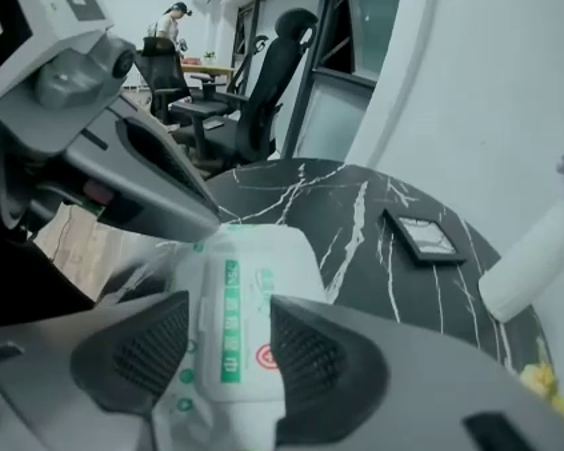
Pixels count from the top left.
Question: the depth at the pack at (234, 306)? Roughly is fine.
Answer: 13 cm

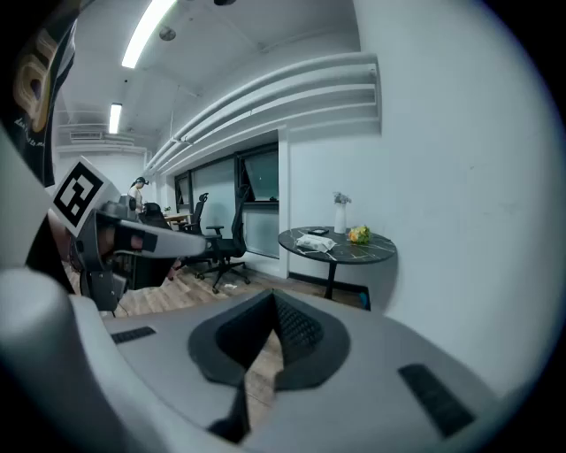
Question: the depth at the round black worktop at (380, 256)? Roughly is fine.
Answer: 55 cm

